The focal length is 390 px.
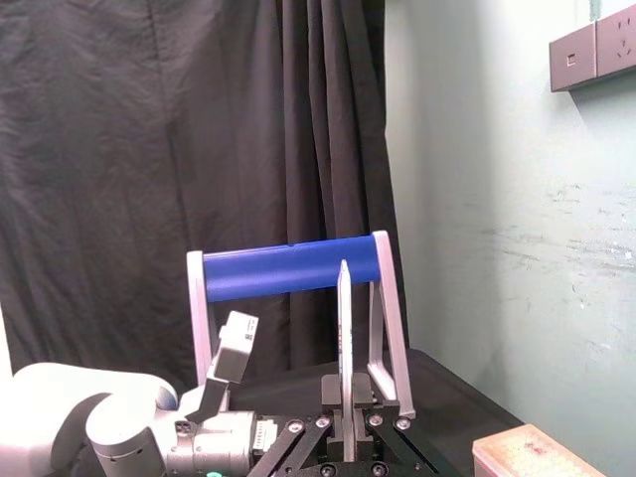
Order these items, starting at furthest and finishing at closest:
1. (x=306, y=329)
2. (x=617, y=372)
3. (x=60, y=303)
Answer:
(x=60, y=303), (x=306, y=329), (x=617, y=372)

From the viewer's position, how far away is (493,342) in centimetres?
100.6

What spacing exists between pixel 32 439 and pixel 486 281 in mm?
944

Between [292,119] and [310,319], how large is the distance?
55.4 cm

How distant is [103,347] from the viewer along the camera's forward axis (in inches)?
51.51

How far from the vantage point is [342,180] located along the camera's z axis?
0.919 m

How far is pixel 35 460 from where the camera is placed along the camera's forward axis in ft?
1.175

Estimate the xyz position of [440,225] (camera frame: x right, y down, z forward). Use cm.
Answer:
(35.3, -5.9, 116.3)

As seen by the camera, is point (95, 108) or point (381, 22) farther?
point (95, 108)

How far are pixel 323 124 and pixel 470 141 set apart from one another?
374 mm

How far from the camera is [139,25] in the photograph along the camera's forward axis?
1167 millimetres

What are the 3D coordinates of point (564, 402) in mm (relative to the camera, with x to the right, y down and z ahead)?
(507, 330, 809)

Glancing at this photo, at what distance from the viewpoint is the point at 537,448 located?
0.420 metres

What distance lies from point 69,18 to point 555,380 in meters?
1.640

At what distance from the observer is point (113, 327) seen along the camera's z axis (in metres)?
1.296

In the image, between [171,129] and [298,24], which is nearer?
[298,24]

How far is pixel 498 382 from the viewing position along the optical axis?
1.008 meters

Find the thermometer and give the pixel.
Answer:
(344,337)
